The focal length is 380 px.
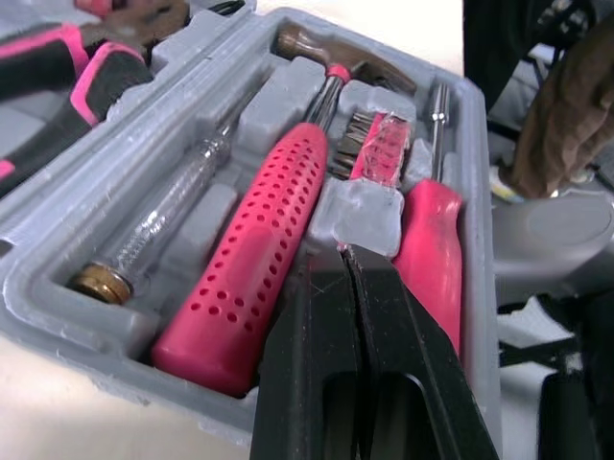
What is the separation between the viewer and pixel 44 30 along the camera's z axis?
0.136 metres

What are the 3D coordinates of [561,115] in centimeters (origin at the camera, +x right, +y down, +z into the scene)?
(65.0, -28.7, 94.8)

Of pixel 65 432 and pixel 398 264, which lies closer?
pixel 65 432

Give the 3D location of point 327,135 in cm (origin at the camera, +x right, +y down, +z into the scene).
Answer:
(0.9, -3.9, 15.7)

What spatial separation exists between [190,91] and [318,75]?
5.9 centimetres

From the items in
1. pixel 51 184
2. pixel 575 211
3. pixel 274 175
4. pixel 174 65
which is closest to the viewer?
pixel 51 184

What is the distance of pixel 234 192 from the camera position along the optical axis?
0.408ft

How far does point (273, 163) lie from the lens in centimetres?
12.9

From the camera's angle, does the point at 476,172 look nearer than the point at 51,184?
No

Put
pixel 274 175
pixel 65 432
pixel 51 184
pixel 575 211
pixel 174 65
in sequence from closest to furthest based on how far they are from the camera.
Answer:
pixel 65 432 → pixel 51 184 → pixel 274 175 → pixel 174 65 → pixel 575 211

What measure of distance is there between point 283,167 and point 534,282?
264mm

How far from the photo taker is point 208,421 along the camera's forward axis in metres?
0.079

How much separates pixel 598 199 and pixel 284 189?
0.268m

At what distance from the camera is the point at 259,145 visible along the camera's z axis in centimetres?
14.0

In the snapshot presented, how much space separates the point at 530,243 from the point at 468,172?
18.0cm

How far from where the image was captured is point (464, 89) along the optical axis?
0.198 m

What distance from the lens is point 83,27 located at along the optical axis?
0.478 feet

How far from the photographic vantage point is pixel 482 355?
10.2cm

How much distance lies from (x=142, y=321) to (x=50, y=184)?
4.8 centimetres

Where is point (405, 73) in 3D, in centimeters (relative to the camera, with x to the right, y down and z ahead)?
(5.3, -8.3, 20.1)

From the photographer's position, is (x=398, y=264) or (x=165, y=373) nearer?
(x=165, y=373)

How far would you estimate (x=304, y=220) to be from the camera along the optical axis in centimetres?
12.1

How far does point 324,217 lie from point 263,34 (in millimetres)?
110
